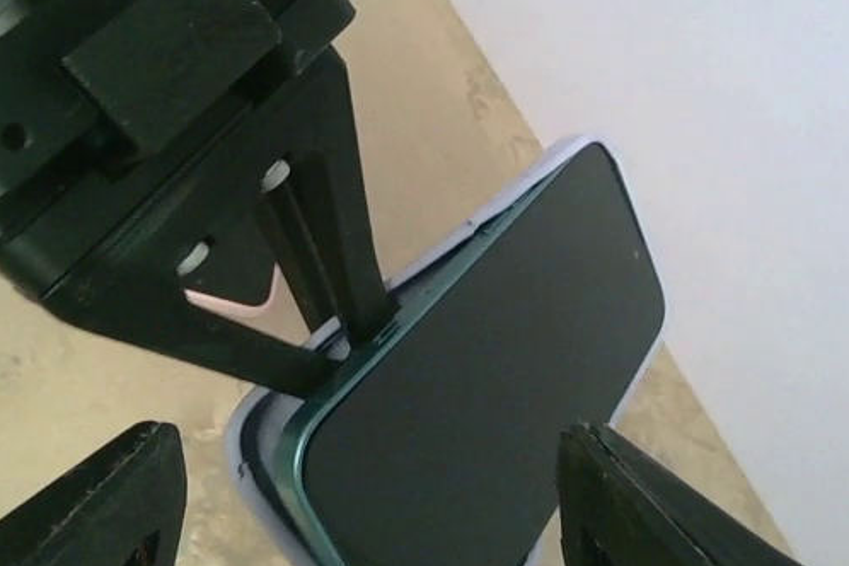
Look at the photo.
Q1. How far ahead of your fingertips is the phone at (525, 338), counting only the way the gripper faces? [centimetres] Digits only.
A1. 6.7

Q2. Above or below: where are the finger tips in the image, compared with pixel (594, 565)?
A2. above

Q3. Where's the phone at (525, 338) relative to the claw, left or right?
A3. right

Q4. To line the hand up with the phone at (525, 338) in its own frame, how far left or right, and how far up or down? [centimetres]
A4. 3.8 to the right, 2.6 down

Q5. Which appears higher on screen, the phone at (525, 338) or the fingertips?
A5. the phone at (525, 338)

